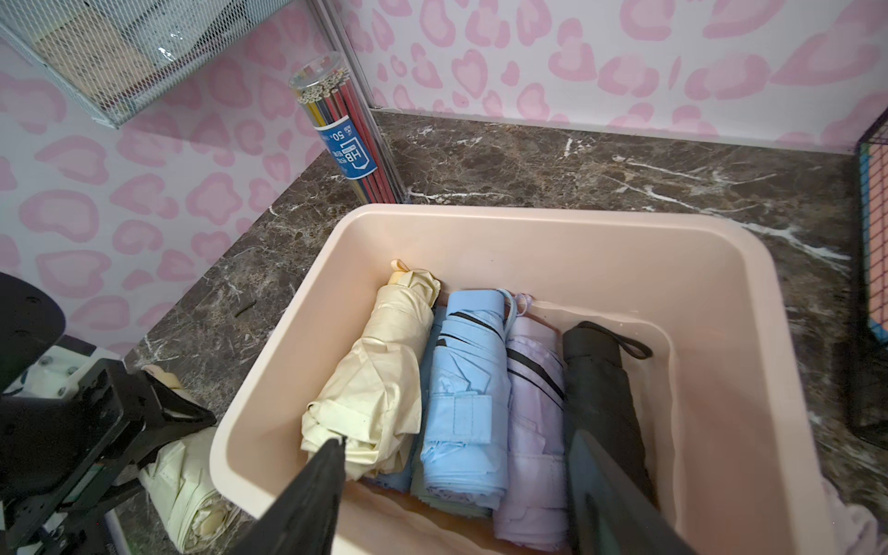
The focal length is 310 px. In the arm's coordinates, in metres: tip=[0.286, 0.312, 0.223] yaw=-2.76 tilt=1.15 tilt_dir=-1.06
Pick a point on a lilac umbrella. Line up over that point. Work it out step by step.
Lilac umbrella: pixel (533, 408)
Where the gripper would land: (512, 505)
Error right in the picture ≈ 0.024 m
Error up in the picture ≈ 0.057 m
Picture right, in the arm's axes = (cos(yaw), sin(yaw)) = (cos(-2.76), sin(-2.76)) = (-0.928, -0.372)
Picture up, in the arm's axes = (-sin(yaw), cos(yaw)) = (0.372, -0.928)
Move = error right × picture right + error up × picture up = 0.024 × (-0.928, -0.372) + 0.057 × (0.372, -0.928) = (-0.001, -0.062) m
Target = tip + move = (0.286, 0.312) + (-0.001, -0.062) = (0.285, 0.250) m
Distance to move = √((-0.001)² + (-0.062)²) = 0.062 m
Lined up before the move (within 0.02 m)? 0.062 ≥ 0.02, so no
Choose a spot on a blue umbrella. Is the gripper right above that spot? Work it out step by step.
Blue umbrella: pixel (468, 384)
Where the gripper would land: (512, 505)
Error right in the picture ≈ -0.019 m
Error up in the picture ≈ 0.067 m
Picture right, in the arm's axes = (cos(yaw), sin(yaw)) = (cos(-2.76), sin(-2.76)) = (-0.928, -0.372)
Picture up, in the arm's axes = (-sin(yaw), cos(yaw)) = (0.372, -0.928)
Move = error right × picture right + error up × picture up = -0.019 × (-0.928, -0.372) + 0.067 × (0.372, -0.928) = (0.043, -0.055) m
Target = tip + move = (0.286, 0.312) + (0.043, -0.055) = (0.329, 0.257) m
Distance to move = √(0.043² + (-0.055)²) = 0.070 m
Lined up (within 0.02 m)? 0.070 ≥ 0.02, so no
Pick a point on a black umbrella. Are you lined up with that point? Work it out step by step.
Black umbrella: pixel (601, 384)
Where the gripper would land: (512, 505)
Error right in the picture ≈ 0.077 m
Error up in the picture ≈ 0.071 m
Picture right, in the arm's axes = (cos(yaw), sin(yaw)) = (cos(-2.76), sin(-2.76)) = (-0.928, -0.372)
Picture up, in the arm's axes = (-sin(yaw), cos(yaw)) = (0.372, -0.928)
Move = error right × picture right + error up × picture up = 0.077 × (-0.928, -0.372) + 0.071 × (0.372, -0.928) = (-0.045, -0.095) m
Target = tip + move = (0.286, 0.312) + (-0.045, -0.095) = (0.241, 0.217) m
Distance to move = √((-0.045)² + (-0.095)²) = 0.105 m
Lined up (within 0.02 m)? 0.105 ≥ 0.02, so no
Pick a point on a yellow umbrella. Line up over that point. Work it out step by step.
Yellow umbrella: pixel (374, 384)
Where the gripper would land: (512, 505)
Error right in the picture ≈ -0.078 m
Error up in the picture ≈ 0.061 m
Picture right, in the arm's axes = (cos(yaw), sin(yaw)) = (cos(-2.76), sin(-2.76)) = (-0.928, -0.372)
Picture up, in the arm's axes = (-sin(yaw), cos(yaw)) = (0.372, -0.928)
Move = error right × picture right + error up × picture up = -0.078 × (-0.928, -0.372) + 0.061 × (0.372, -0.928) = (0.095, -0.028) m
Target = tip + move = (0.286, 0.312) + (0.095, -0.028) = (0.381, 0.284) m
Distance to move = √(0.095² + (-0.028)²) = 0.099 m
Lined up before the move (within 0.02 m)? 0.099 ≥ 0.02, so no
